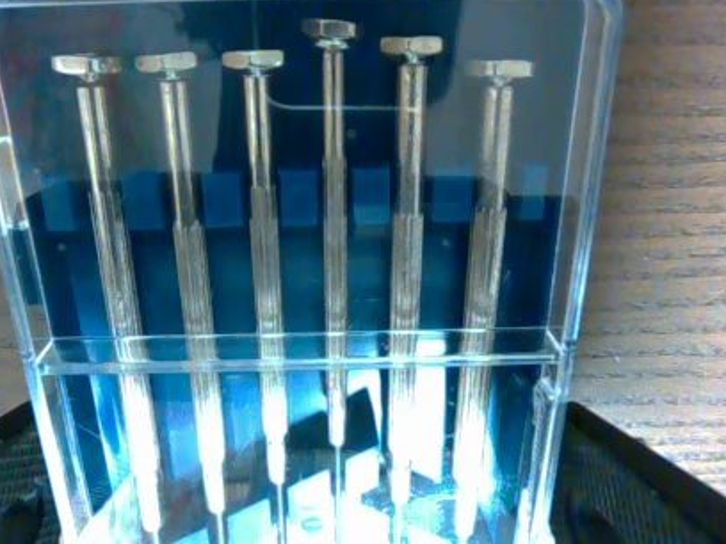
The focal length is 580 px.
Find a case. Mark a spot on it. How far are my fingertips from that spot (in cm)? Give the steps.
Where the fingertips would meet: pixel (306, 428), depth ≈ 9.5 cm
Case: pixel (290, 153), depth ≈ 7.3 cm
Forward = object depth - fingertip depth = 7.3 - 9.5 = -2.2 cm
Right of the fingertips ≈ -0.2 cm
Down from the fingertips ≈ -4.3 cm
Total distance = sqrt(forward^2 + right^2 + down^2) = sqrt((-2.2)^2 + (-0.2)^2 + (-4.3)^2) = 4.8 cm
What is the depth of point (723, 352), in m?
0.094
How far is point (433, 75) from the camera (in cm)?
7.0
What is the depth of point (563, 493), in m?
0.085
